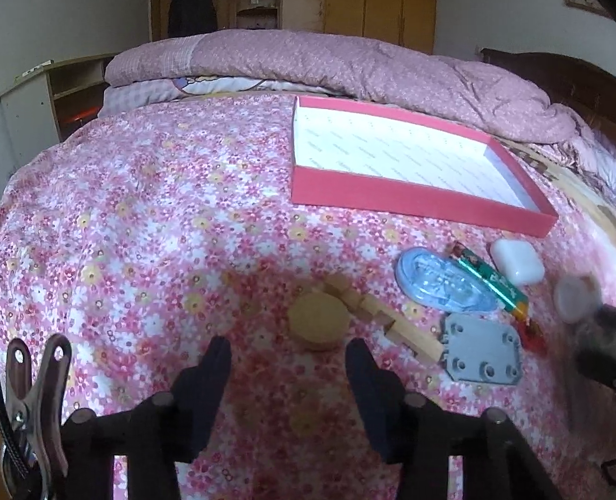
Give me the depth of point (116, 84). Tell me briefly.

Its depth is about 0.62 metres.

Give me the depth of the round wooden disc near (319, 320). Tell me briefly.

Its depth is about 0.14 metres.

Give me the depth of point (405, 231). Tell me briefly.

Its depth is about 0.21 metres.

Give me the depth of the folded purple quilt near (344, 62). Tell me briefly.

Its depth is about 0.67 metres.

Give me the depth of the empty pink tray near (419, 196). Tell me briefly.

Its depth is about 0.20 metres.

